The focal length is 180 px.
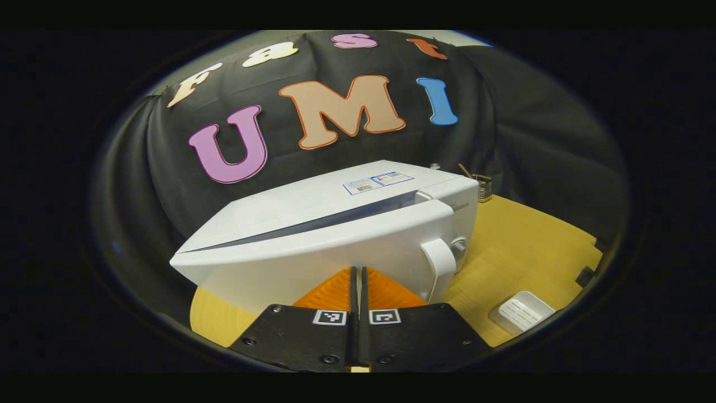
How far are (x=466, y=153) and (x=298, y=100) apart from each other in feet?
1.981

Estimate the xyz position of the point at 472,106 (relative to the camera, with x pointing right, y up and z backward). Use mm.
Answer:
(449, 439, -483)

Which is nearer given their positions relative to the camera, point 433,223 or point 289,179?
point 433,223

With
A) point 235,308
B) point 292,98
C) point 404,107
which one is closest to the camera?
point 235,308

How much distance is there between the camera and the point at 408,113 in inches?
19.85

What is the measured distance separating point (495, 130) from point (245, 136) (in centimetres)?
95.2

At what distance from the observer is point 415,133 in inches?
21.29

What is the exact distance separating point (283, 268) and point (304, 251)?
2.8cm

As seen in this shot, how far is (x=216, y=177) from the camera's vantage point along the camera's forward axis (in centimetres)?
45.8

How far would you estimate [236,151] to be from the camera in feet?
1.450

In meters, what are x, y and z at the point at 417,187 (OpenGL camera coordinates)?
(0.066, 0.023, -0.189)

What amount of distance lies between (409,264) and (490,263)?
26.9 cm

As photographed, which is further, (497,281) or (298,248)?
(497,281)

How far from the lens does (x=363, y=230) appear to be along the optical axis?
0.432 ft

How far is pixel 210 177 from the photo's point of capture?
450mm

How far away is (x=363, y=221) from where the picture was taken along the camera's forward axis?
5.56 inches

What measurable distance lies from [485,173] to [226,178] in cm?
93.7

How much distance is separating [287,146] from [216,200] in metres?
0.345

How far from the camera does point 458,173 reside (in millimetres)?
582

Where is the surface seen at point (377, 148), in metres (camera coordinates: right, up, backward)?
(0.062, 0.207, -0.540)

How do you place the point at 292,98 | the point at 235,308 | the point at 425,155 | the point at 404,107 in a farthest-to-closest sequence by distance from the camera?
the point at 425,155 > the point at 404,107 > the point at 292,98 > the point at 235,308

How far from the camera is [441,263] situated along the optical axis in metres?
0.129

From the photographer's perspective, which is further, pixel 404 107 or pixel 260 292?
pixel 404 107
